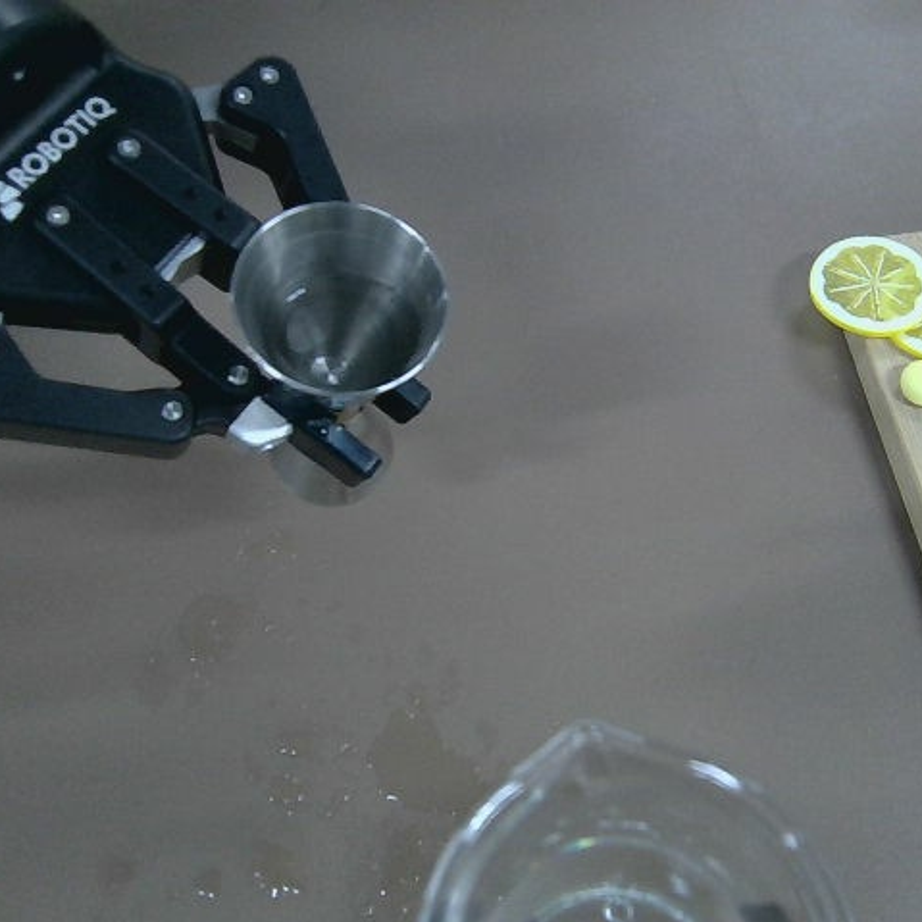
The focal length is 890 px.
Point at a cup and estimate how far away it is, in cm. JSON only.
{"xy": [339, 293], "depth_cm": 22.9}
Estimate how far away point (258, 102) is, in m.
0.25
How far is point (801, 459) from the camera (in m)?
0.42
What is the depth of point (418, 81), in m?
0.52
